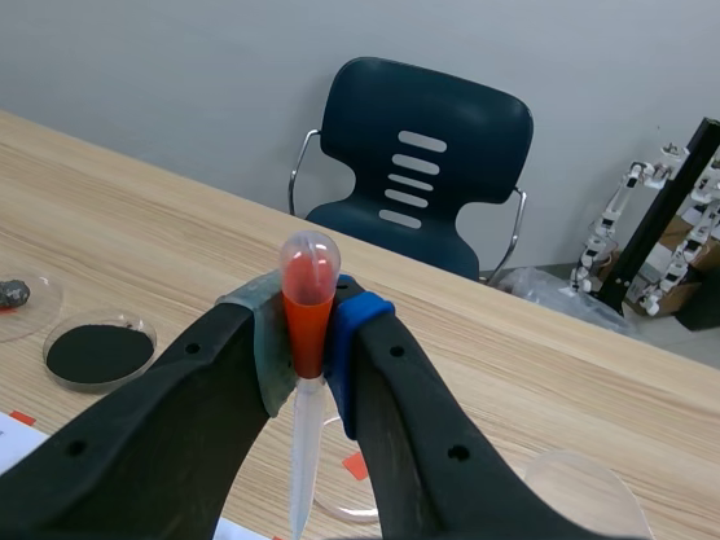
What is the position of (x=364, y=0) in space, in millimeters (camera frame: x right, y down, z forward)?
(11, -664, 1253)

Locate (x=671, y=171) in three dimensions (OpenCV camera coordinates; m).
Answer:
(0.944, -0.299, 1.531)

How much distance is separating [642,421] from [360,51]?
114.2 cm

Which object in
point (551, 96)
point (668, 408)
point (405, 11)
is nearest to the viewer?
point (668, 408)

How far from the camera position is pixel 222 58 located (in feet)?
4.26

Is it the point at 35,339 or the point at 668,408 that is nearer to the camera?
the point at 35,339

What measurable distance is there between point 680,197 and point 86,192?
1.63 meters

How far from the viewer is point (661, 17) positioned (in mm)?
1375

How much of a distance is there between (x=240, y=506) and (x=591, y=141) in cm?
162.1

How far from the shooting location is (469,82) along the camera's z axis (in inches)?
42.23

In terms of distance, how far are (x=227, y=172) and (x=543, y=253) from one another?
1.18 m

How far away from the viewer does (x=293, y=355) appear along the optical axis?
0.11 metres

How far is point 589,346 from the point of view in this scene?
0.57m

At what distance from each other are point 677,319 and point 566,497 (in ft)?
6.23

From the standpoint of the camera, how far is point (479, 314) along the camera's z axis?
574 millimetres

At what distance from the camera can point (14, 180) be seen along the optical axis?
1.969 feet

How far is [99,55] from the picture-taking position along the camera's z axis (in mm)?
1268

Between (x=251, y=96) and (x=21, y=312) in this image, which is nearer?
(x=21, y=312)

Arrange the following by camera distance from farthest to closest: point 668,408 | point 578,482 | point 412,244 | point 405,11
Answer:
point 405,11, point 412,244, point 668,408, point 578,482

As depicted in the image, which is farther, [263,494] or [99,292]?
[99,292]

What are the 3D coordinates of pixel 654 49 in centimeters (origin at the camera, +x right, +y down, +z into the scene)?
(83.7, -62.6, 143.8)

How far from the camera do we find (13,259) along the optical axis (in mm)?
497

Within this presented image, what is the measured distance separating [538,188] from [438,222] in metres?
0.67
